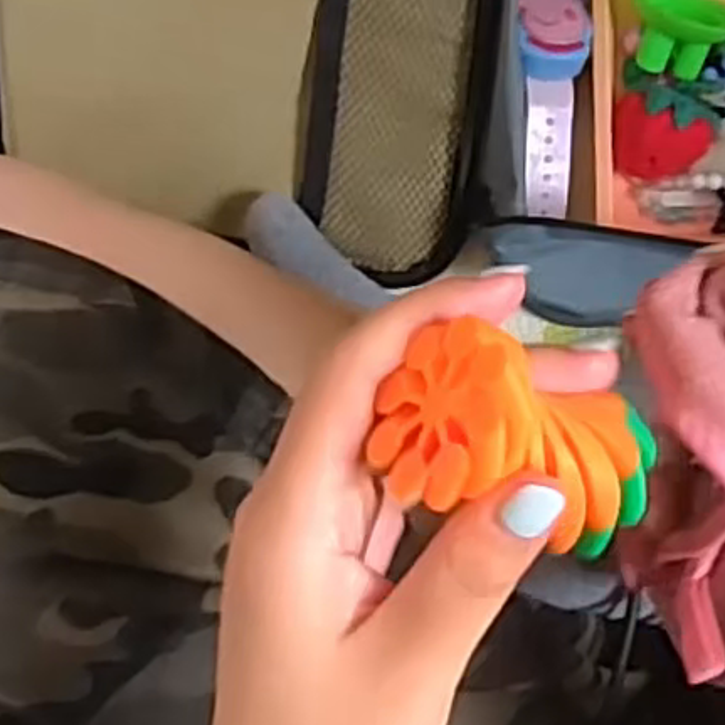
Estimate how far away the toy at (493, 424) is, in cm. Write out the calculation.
Endpoints: (375, 396), (649, 483)
Real size: about 6.0 cm
Size in pixels = sqrt((649 - 375)^2 + (483 - 396)^2) = 287 px
Focal length: about 1100 px
Distance from the camera = focal length * real size / size in pixels = 1100 * 6.0 / 287 = 23.0 cm
